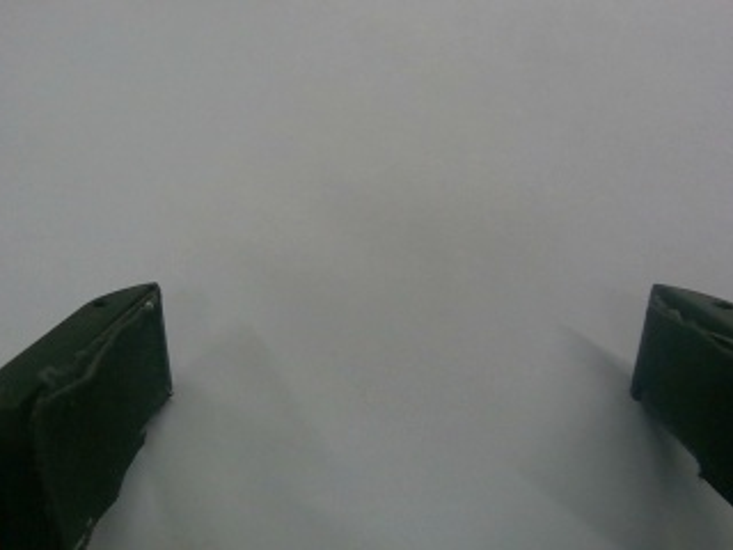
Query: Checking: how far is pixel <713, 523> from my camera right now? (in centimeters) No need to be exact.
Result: 9
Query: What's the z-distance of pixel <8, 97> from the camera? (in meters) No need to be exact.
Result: 0.16
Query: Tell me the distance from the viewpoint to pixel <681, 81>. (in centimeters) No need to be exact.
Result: 16
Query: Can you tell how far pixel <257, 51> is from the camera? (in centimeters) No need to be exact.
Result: 17
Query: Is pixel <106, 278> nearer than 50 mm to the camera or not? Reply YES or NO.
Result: NO
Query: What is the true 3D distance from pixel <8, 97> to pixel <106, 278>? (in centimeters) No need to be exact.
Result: 9
